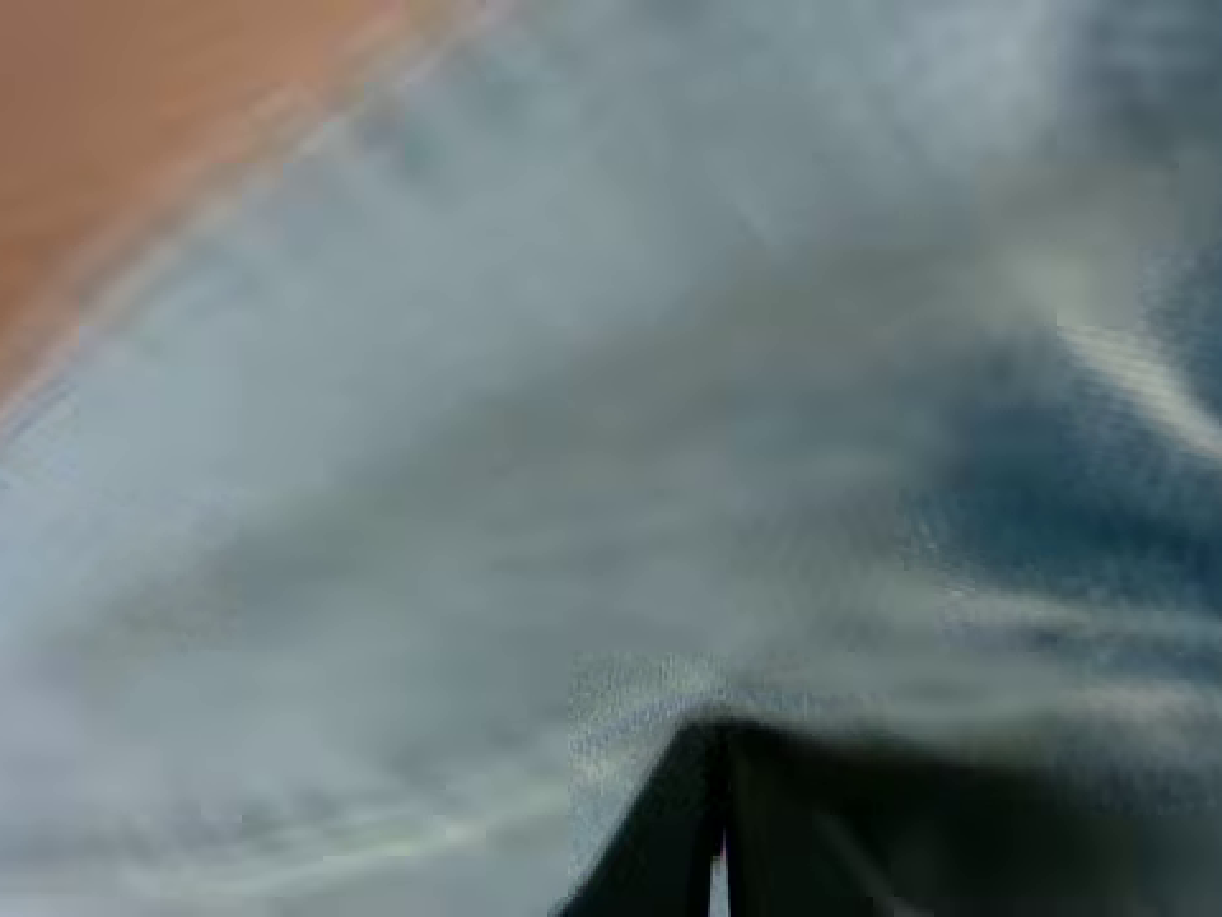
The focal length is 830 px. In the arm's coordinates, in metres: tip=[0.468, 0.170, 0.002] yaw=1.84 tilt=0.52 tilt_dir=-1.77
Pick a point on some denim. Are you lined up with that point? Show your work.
Denim: pixel (428, 538)
Where the gripper would land: (766, 710)
Gap right in the image ≈ -0.058 m
Gap up in the image ≈ 0.015 m
Image right, in the arm's axes = (cos(yaw), sin(yaw)) = (cos(1.84), sin(1.84)) = (-0.266, 0.964)
Image up, in the arm's axes = (-sin(yaw), cos(yaw)) = (-0.964, -0.266)
Move = gap right × image right + gap up × image up = -0.058 × (-0.266, 0.964) + 0.015 × (-0.964, -0.266) = (0.001, -0.060) m
New position = tip + move = (0.468, 0.170) + (0.001, -0.060) = (0.469, 0.110) m
Length of the move = √(0.001² + (-0.060)²) = 0.060 m
Lined up (within 0.02 m)? 0.060 ≥ 0.02, so no
